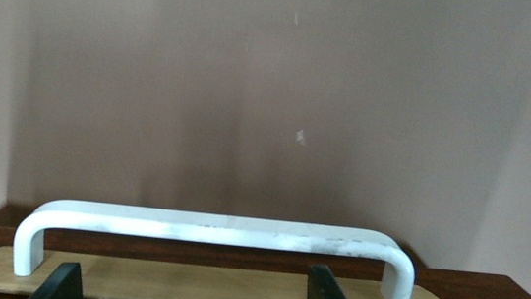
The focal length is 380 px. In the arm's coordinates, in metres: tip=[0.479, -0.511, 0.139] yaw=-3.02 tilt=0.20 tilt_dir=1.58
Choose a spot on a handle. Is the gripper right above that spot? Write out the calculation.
Handle: pixel (216, 233)
Where the gripper would land: (210, 165)
Offset right in the picture ≈ 0.010 m
Offset up in the picture ≈ 0.022 m (measured parallel to the ground, though from here the point appears below the landing spot)
Picture right, in the arm's axes = (cos(yaw), sin(yaw)) = (cos(-3.02), sin(-3.02)) = (-0.993, -0.121)
Picture up, in the arm's axes = (-sin(yaw), cos(yaw)) = (0.121, -0.993)
Move = offset right × picture right + offset up × picture up = 0.010 × (-0.993, -0.121) + 0.022 × (0.121, -0.993) = (-0.007, -0.023) m
New position = tip + move = (0.479, -0.511) + (-0.007, -0.023) = (0.472, -0.534) m
Distance to move = √((-0.007)² + (-0.023)²) = 0.024 m
Lined up (within 0.02 m)? 0.024 ≥ 0.02, so no
